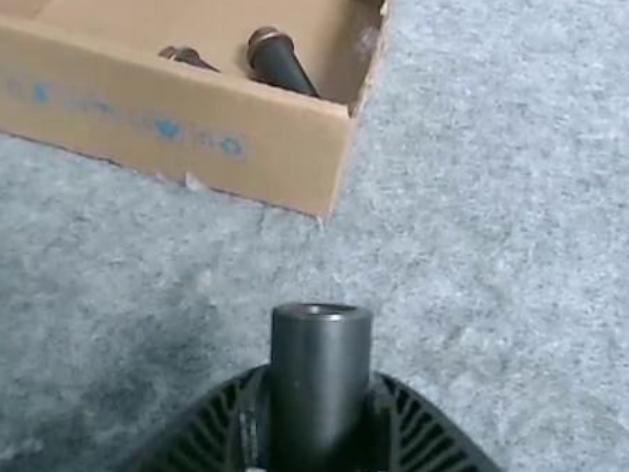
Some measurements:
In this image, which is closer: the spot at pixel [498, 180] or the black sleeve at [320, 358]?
the black sleeve at [320, 358]
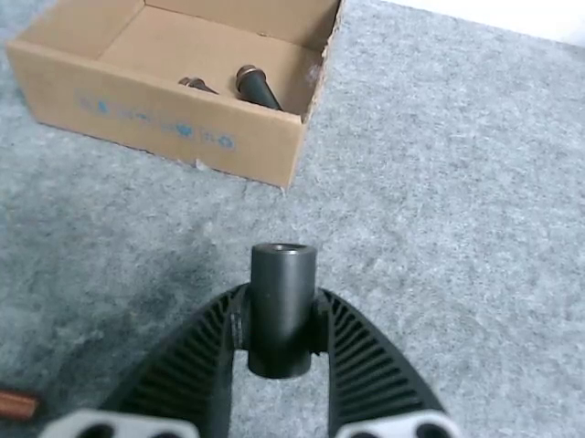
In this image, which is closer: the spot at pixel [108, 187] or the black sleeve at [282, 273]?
the black sleeve at [282, 273]
